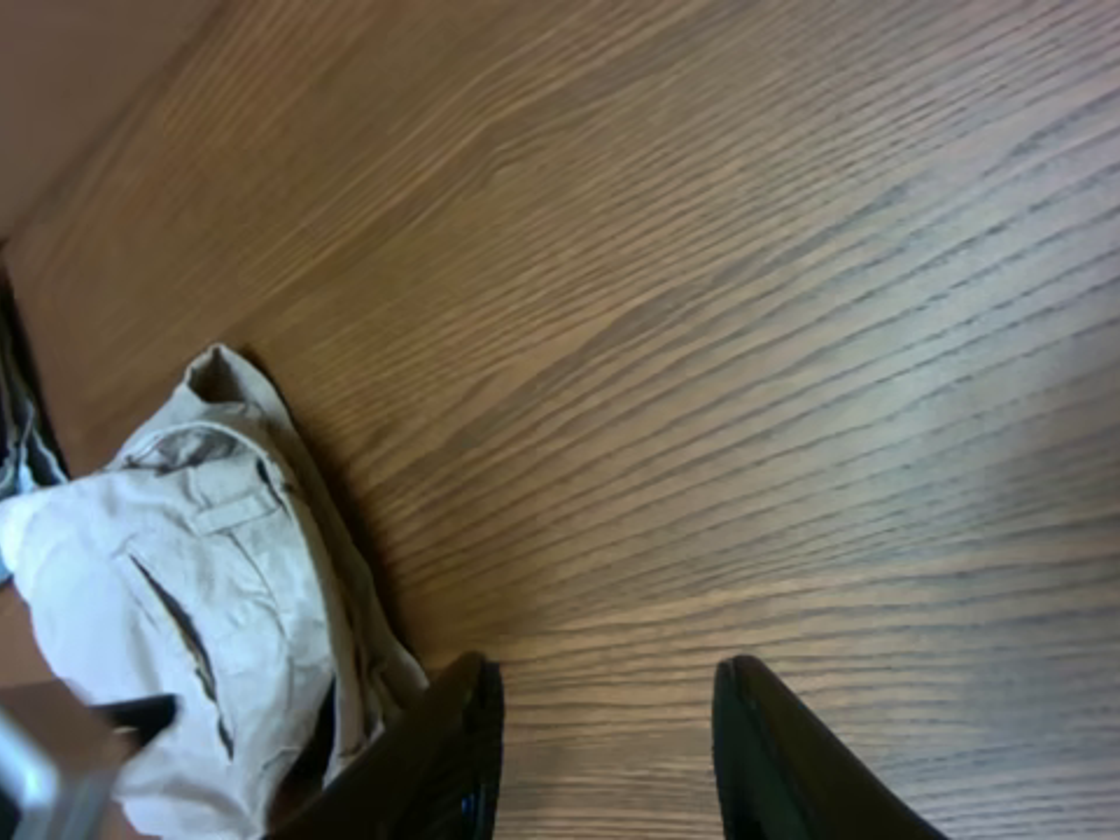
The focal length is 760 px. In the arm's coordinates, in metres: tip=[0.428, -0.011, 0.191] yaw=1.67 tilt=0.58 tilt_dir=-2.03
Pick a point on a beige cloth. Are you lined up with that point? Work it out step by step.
Beige cloth: at (194, 582)
Where the gripper would land: (883, 452)
Error right in the image ≈ -0.355 m
Error up in the image ≈ -0.100 m
Image right, in the arm's axes = (cos(yaw), sin(yaw)) = (cos(1.67), sin(1.67)) = (-0.099, 0.995)
Image up, in the arm's axes = (-sin(yaw), cos(yaw)) = (-0.995, -0.099)
Move = error right × image right + error up × image up = -0.355 × (-0.099, 0.995) + (-0.100) × (-0.995, -0.099) = (0.135, -0.343) m
Target = tip + move = (0.428, -0.011) + (0.135, -0.343) = (0.563, -0.354) m
Length of the move = √(0.135² + (-0.343)²) = 0.369 m
Lined up (within 0.02 m)? 0.369 ≥ 0.02, so no
